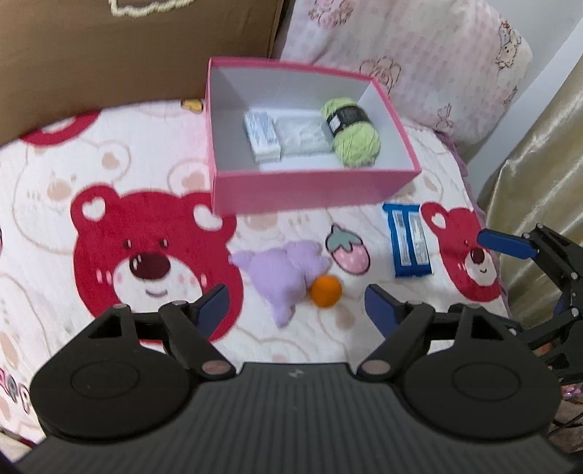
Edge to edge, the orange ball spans 40 mm.
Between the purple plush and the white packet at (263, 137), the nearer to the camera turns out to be the purple plush.
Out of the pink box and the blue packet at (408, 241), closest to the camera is the pink box.
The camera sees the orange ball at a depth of 335 mm.
